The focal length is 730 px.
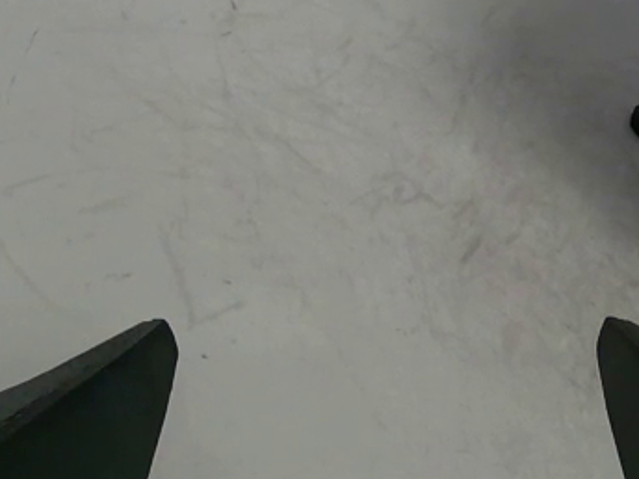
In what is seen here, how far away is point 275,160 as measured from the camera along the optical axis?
438mm

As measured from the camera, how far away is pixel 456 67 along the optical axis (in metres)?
0.504

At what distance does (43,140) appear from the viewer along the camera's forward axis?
0.421m

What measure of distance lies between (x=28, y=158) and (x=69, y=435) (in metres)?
0.338

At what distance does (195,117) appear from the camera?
445mm

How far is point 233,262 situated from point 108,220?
0.228 feet

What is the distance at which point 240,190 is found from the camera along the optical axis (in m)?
0.423

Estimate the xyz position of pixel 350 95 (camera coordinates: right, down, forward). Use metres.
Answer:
(0.021, -0.093, 0.474)

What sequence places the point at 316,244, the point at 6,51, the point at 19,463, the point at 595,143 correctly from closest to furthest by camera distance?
the point at 19,463 < the point at 316,244 < the point at 6,51 < the point at 595,143

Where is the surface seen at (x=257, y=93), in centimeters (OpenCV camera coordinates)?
(-3.8, -9.1, 46.2)

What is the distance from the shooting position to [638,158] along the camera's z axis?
19.17 inches

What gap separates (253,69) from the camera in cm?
47.2

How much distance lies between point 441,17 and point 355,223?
19.9 centimetres

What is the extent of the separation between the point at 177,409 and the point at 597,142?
1.076 feet

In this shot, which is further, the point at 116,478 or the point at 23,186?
the point at 23,186

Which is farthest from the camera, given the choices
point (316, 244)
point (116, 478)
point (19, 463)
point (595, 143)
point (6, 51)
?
point (595, 143)

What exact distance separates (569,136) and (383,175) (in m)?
0.143

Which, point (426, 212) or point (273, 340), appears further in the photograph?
point (426, 212)

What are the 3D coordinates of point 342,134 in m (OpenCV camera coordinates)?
(0.015, -0.065, 0.456)

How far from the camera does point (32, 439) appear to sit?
0.312 feet

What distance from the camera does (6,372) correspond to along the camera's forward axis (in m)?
0.351

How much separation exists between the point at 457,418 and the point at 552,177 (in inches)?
7.20

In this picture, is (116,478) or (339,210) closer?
(116,478)
